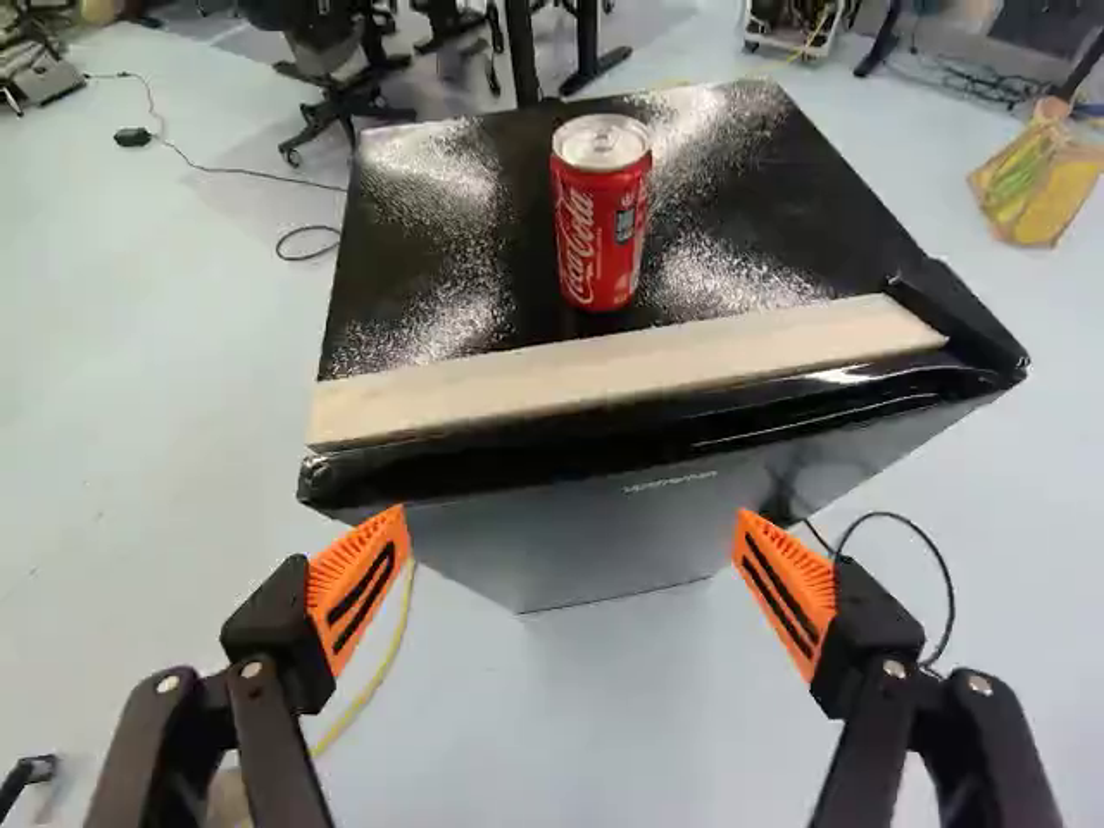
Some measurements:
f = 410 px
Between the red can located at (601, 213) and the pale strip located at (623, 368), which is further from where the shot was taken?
Looks like the pale strip.
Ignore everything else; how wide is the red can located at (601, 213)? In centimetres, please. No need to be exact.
The red can located at (601, 213): about 6 centimetres.
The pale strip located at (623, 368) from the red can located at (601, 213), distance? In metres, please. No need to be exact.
Approximately 0.10 metres.
